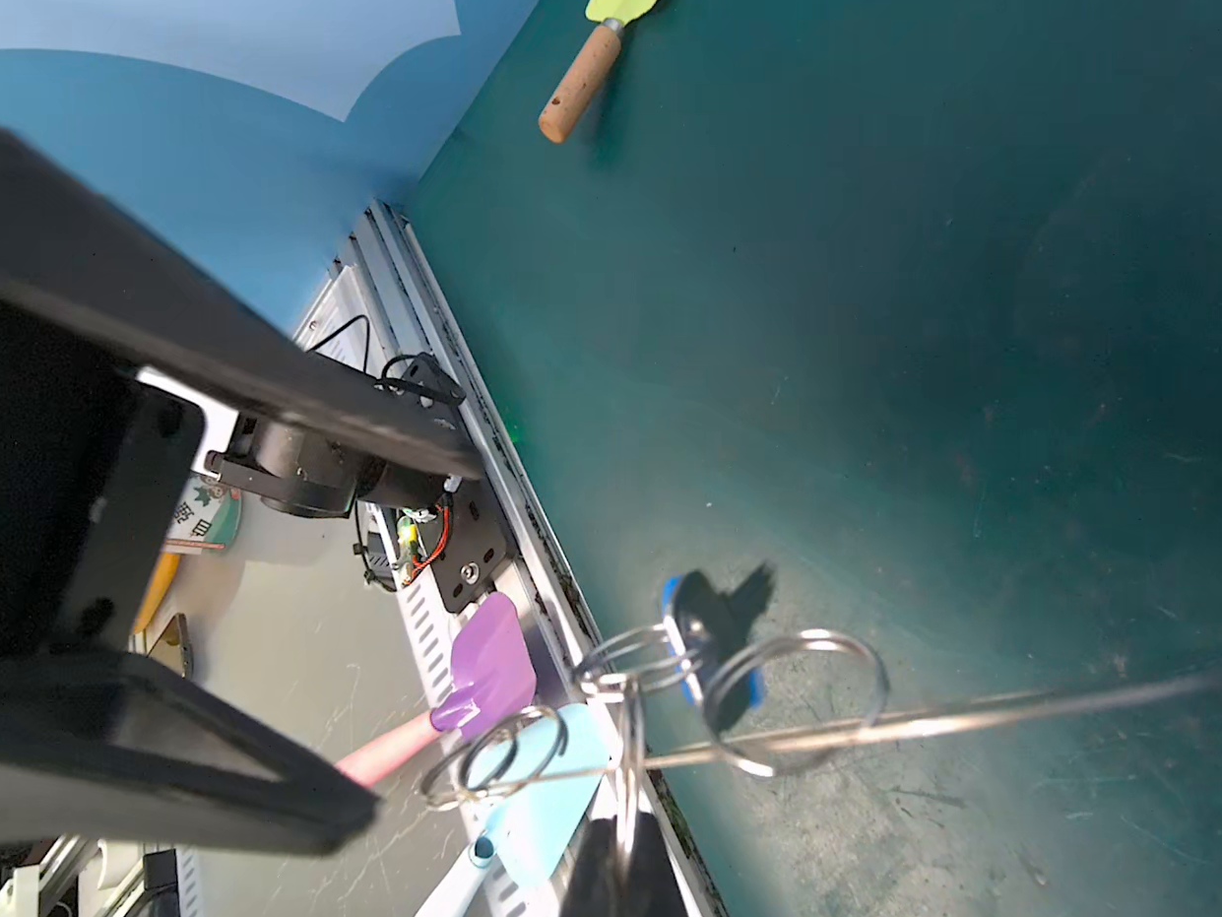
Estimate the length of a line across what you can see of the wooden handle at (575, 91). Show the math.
Physical size ≈ 9.1 cm
Opposite edges: (547, 137), (617, 25)
Size in pixels = √((617 - 547)² + (137 - 25)²) = 132 px
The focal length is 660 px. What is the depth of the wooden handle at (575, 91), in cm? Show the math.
Depth = focal length · physical size / size in pixels = 660 · 9.1 / 132 = 45.5 cm
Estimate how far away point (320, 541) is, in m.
0.588
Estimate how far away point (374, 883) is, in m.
0.451
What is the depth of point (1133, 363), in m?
0.254
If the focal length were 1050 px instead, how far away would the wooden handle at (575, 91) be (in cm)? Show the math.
Depth = focal length · physical size / size in pixels = 1050 · 9.1 / 132 = 72.4 cm
